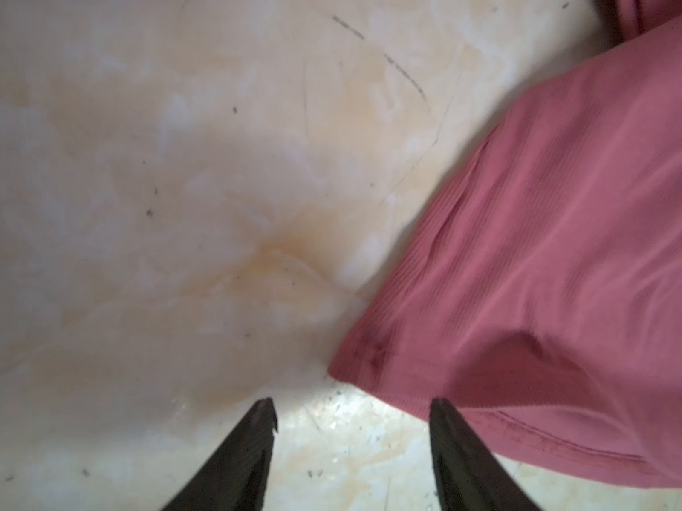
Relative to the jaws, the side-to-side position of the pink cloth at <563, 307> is 10.3 centimetres right.
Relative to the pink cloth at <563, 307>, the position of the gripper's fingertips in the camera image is lower.
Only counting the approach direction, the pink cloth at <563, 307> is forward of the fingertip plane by 5.0 centimetres.
